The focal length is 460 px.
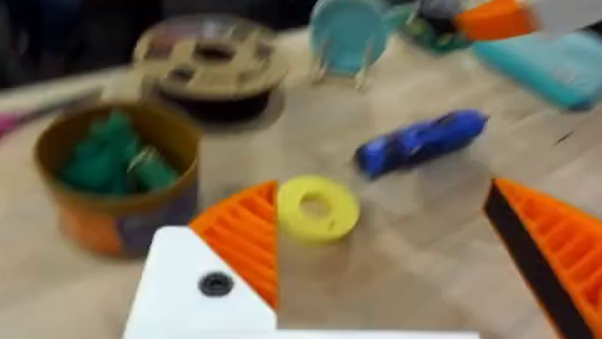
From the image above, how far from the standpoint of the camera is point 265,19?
2.483 metres

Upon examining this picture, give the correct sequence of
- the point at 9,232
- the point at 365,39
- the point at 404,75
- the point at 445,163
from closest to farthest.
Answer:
1. the point at 9,232
2. the point at 445,163
3. the point at 365,39
4. the point at 404,75

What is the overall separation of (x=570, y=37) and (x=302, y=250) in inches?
22.95

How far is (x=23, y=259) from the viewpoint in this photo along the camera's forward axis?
397mm

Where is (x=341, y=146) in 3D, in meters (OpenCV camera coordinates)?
(0.052, -0.030, 0.594)

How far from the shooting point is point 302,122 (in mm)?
618

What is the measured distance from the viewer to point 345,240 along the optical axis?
18.76 inches

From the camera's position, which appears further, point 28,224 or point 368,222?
point 368,222

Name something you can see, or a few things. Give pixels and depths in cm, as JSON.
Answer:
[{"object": "bucket", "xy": [114, 220], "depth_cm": 36.2}, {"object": "green vegetable", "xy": [108, 151], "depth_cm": 41.6}]

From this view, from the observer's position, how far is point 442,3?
86.9 centimetres

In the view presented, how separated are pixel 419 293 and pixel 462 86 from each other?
0.430 meters

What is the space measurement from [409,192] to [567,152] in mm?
275

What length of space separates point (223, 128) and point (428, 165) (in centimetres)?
26.5

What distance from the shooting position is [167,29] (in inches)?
24.48

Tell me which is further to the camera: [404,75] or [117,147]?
[404,75]

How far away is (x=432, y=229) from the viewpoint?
0.510 metres

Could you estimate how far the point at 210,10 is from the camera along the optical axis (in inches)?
96.07

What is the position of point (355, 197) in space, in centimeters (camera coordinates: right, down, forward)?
(6.2, 3.2, 52.7)
